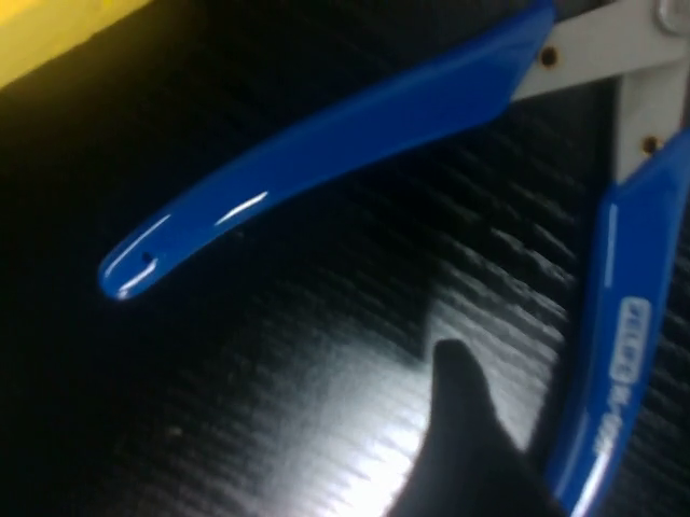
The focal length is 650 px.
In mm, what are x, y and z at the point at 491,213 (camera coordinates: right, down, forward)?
(28, -11, 124)

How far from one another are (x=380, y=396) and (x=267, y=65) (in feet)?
0.220

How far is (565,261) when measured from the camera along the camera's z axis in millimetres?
127

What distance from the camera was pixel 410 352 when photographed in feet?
0.427

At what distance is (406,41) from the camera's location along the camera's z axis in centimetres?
11.7

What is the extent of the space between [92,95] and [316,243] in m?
0.048

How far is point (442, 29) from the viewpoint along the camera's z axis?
116 mm

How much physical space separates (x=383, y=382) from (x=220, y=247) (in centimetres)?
4.2

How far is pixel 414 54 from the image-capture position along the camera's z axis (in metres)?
0.117

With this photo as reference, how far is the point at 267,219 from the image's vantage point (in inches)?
4.83

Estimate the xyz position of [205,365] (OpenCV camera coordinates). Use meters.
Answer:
(-0.027, 0.018, 0.129)

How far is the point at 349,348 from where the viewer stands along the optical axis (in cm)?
12.9

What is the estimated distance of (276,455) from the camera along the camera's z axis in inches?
5.27

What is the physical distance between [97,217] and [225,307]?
29 millimetres

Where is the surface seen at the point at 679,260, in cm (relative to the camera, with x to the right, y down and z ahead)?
(6.6, -0.2, 12.8)

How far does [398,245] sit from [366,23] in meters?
0.040

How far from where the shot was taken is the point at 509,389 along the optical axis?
133 mm

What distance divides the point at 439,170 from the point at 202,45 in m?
0.048
